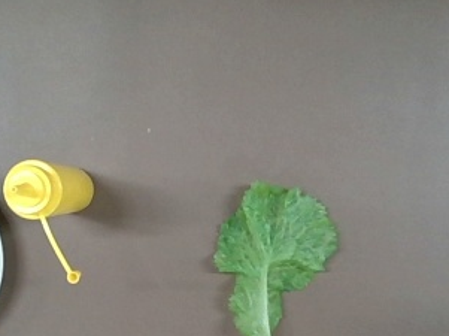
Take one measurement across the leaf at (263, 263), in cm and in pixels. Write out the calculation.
Real span ≈ 14.3 cm
Edges: (233, 314), (305, 194)
Apparent span = sqrt((305 - 233)^2 + (314 - 194)^2) = 140 px
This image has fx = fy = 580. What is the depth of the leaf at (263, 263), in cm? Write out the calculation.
Depth = focal length * real span / apparent span = 580 * 14.3 / 140 = 59.2 cm
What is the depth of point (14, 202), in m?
0.458
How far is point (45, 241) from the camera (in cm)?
61.0
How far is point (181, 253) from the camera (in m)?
0.609
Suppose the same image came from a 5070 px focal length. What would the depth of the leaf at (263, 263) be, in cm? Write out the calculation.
Depth = focal length * real span / apparent span = 5070 * 14.3 / 140 = 517.9 cm
